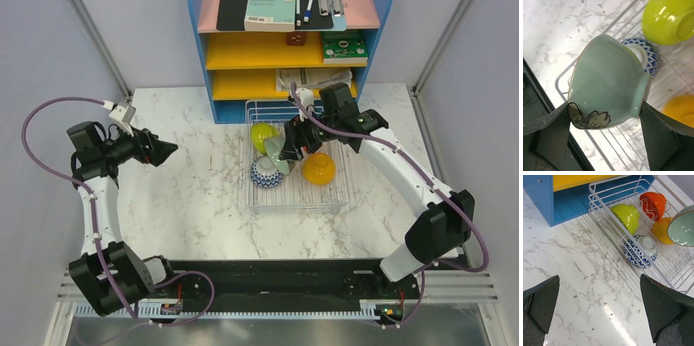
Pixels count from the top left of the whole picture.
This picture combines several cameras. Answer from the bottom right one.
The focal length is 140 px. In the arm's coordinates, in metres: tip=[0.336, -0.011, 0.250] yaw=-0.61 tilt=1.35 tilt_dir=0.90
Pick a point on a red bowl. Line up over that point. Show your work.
Red bowl: pixel (653, 205)
Where the gripper would land: (577, 309)
Offset right in the image ~ 0.227 m
Offset up in the image ~ 0.333 m
Image right, in the arm's axes = (cos(yaw), sin(yaw)) = (cos(-0.61), sin(-0.61)) = (0.820, -0.573)
Image up, in the arm's axes = (-sin(yaw), cos(yaw)) = (0.573, 0.820)
Move = offset right * image right + offset up * image up = 0.227 * (0.820, -0.573) + 0.333 * (0.573, 0.820) = (0.377, 0.143) m
Goal = tip + move = (0.336, -0.011) + (0.377, 0.143) = (0.713, 0.132) m
Length of the move = sqrt(0.377**2 + 0.143**2) = 0.403 m
Lined up before moving (within 0.02 m)? 0.403 >= 0.02, so no
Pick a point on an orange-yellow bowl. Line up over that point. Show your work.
Orange-yellow bowl: pixel (661, 230)
Where the gripper would land: (577, 309)
Offset right in the image ~ 0.278 m
Offset up in the image ~ 0.273 m
Image right, in the arm's axes = (cos(yaw), sin(yaw)) = (cos(-0.61), sin(-0.61)) = (0.820, -0.573)
Image up, in the arm's axes = (-sin(yaw), cos(yaw)) = (0.573, 0.820)
Move = offset right * image right + offset up * image up = 0.278 * (0.820, -0.573) + 0.273 * (0.573, 0.820) = (0.384, 0.065) m
Goal = tip + move = (0.336, -0.011) + (0.384, 0.065) = (0.720, 0.054) m
Length of the move = sqrt(0.384**2 + 0.065**2) = 0.389 m
Lined up before moving (within 0.02 m)? 0.389 >= 0.02, so no
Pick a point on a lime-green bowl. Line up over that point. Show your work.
Lime-green bowl: pixel (626, 215)
Where the gripper would land: (577, 309)
Offset right in the image ~ 0.110 m
Offset up in the image ~ 0.240 m
Image right, in the arm's axes = (cos(yaw), sin(yaw)) = (cos(-0.61), sin(-0.61)) = (0.820, -0.573)
Image up, in the arm's axes = (-sin(yaw), cos(yaw)) = (0.573, 0.820)
Move = offset right * image right + offset up * image up = 0.110 * (0.820, -0.573) + 0.240 * (0.573, 0.820) = (0.228, 0.134) m
Goal = tip + move = (0.336, -0.011) + (0.228, 0.134) = (0.564, 0.123) m
Length of the move = sqrt(0.228**2 + 0.134**2) = 0.264 m
Lined up before moving (within 0.02 m)? 0.264 >= 0.02, so no
